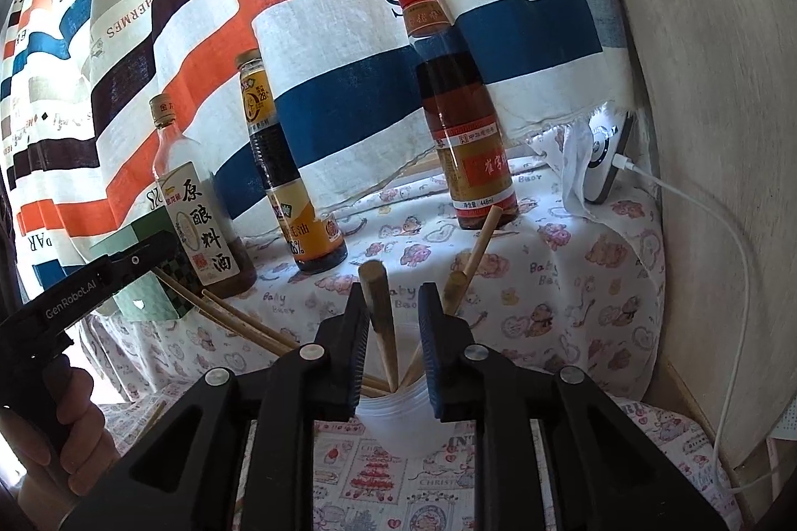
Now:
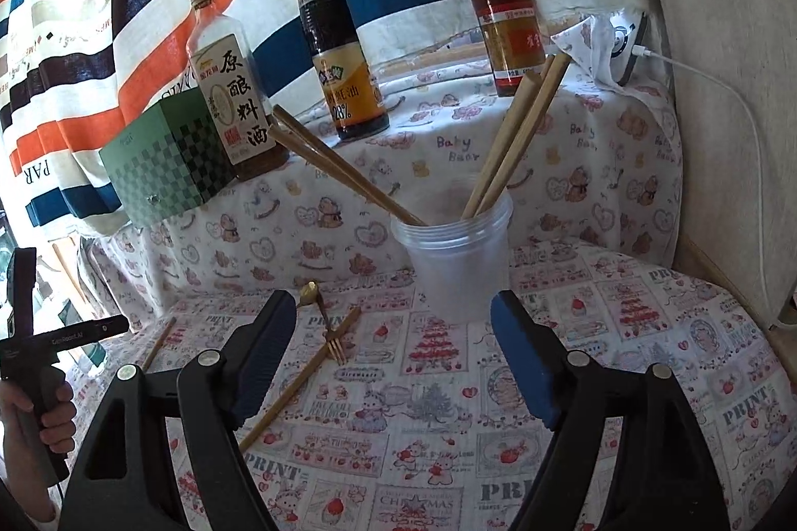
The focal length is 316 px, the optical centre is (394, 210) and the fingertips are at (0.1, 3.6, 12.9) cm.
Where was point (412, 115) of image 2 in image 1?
[369, 246]
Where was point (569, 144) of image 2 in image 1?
[529, 284]
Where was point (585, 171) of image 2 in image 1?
[549, 307]
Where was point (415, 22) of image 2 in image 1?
[355, 162]
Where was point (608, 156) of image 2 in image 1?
[573, 295]
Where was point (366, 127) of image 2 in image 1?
[320, 262]
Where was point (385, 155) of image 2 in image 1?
[333, 299]
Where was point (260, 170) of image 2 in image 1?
[227, 293]
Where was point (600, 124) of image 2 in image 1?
[563, 264]
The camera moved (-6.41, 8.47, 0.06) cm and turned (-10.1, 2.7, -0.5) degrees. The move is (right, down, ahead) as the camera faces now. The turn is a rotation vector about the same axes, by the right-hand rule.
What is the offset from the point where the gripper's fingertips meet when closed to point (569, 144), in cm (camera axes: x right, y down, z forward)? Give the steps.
Match in image 1: (529, 284)
Lens distortion: too large to triangulate
Estimated depth ≈ 27.0 cm
Right of the camera ≈ 17.2 cm
Down from the camera ≈ -6.4 cm
From the fingertips = (right, down, depth) - fingertips = (17.2, -6.4, 27.0) - (0.1, 3.6, 12.9) = (17.1, -10.0, 14.1) cm
Between the fingers? no
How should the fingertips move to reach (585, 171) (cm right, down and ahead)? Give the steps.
Match in image 1: (549, 307)
Lens distortion: too large to triangulate
Estimated depth ≈ 28.1 cm
Right of the camera ≈ 19.7 cm
Down from the camera ≈ -4.0 cm
From the fingertips = (right, down, depth) - fingertips = (19.7, -4.0, 28.1) - (0.1, 3.6, 12.9) = (19.6, -7.6, 15.2) cm
Between the fingers? no
